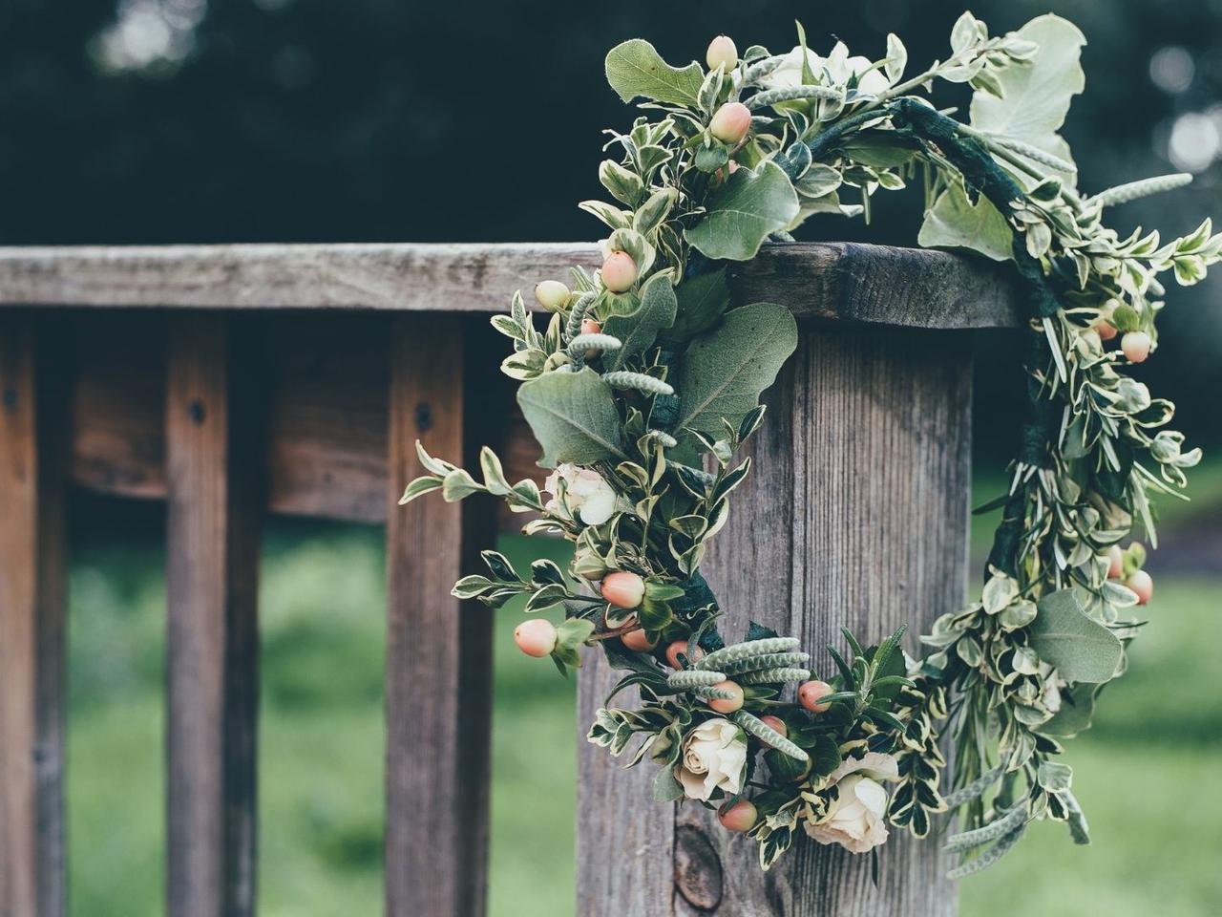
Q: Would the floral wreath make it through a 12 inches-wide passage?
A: yes
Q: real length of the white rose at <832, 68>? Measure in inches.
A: 1.5
